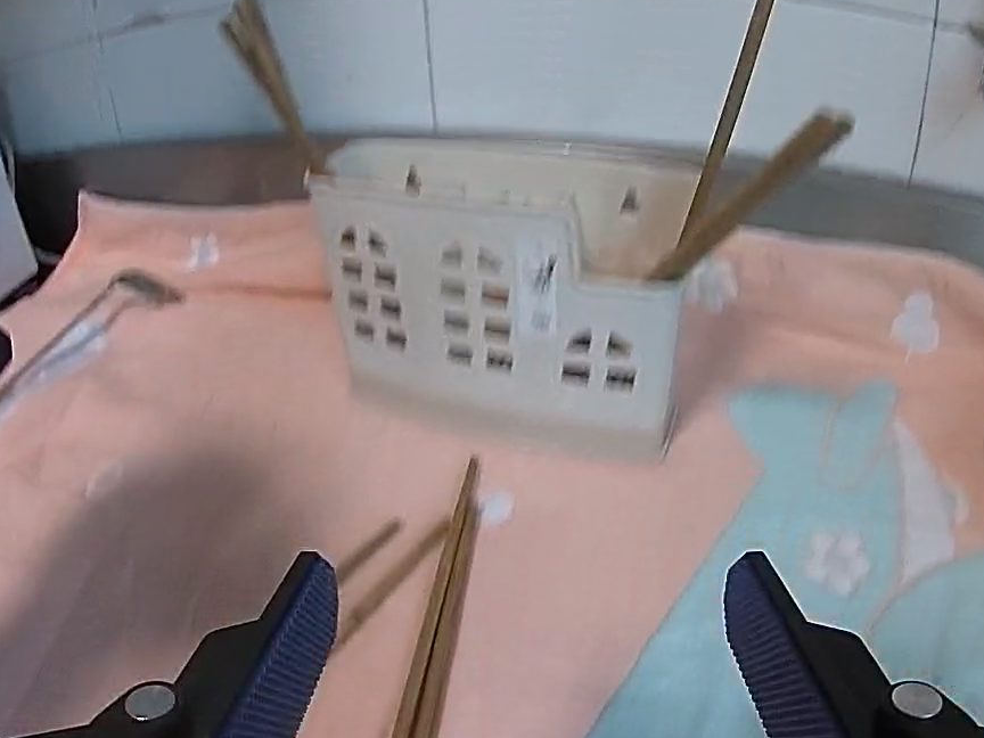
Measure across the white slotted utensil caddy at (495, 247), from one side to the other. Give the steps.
Actual span ≈ 15.2 cm
Opposite edges: (478, 425), (505, 144)
Span in pixels = √((505 − 478)² + (425 − 144)²) = 282 px
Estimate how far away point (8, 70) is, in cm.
53.3
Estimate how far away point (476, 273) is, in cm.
32.6
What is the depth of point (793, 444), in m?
0.378
